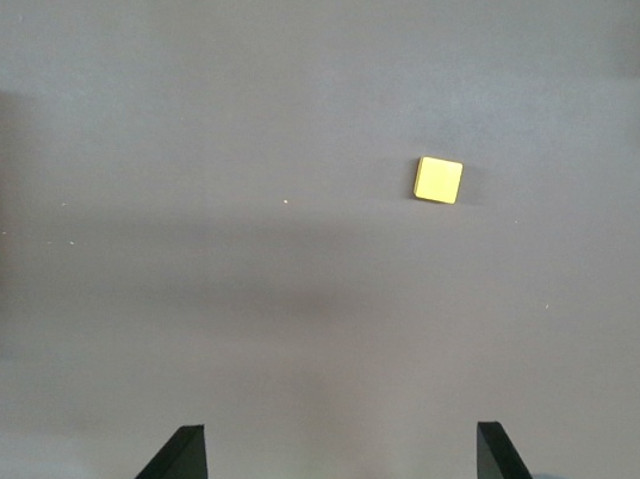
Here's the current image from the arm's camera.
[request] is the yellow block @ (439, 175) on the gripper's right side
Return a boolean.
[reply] True
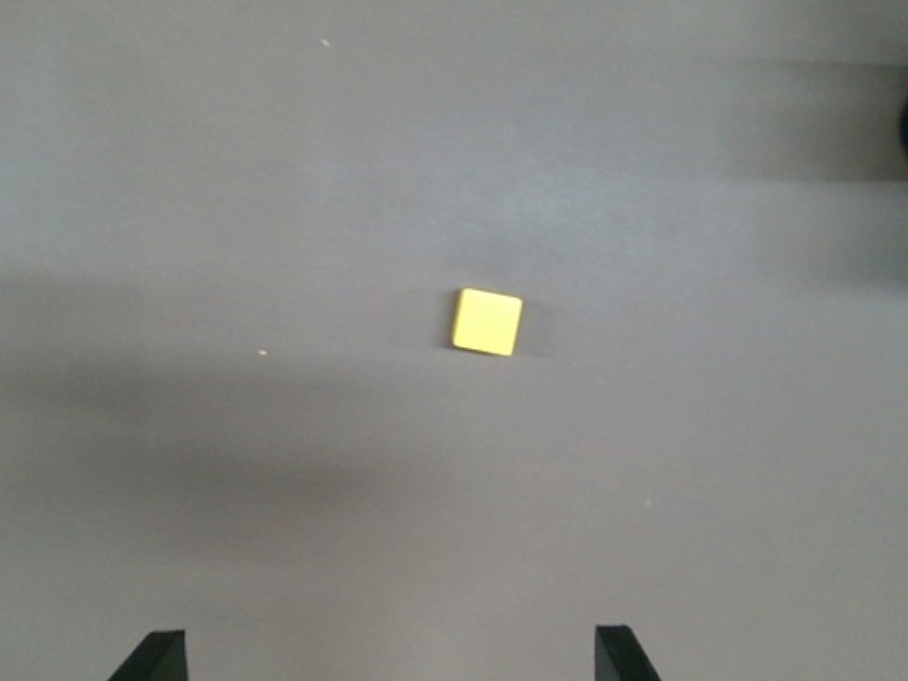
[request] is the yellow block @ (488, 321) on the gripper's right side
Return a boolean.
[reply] True
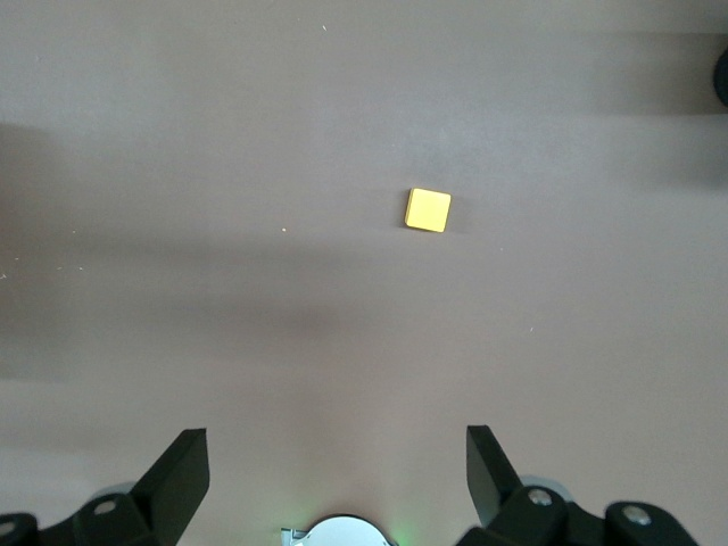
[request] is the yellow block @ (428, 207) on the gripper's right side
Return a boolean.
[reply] True
